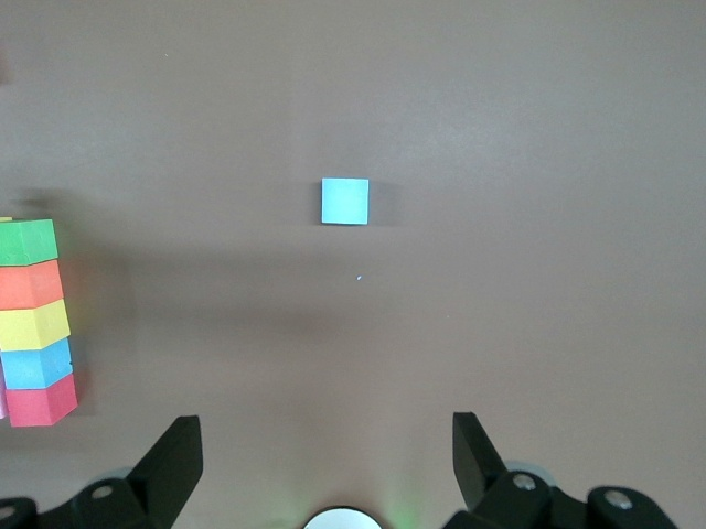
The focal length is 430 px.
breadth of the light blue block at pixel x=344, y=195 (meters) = 0.059
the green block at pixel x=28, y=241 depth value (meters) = 0.580
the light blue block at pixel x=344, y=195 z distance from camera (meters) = 0.556
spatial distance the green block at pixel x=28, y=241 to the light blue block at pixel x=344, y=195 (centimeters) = 43.9
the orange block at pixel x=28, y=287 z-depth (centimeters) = 58.4
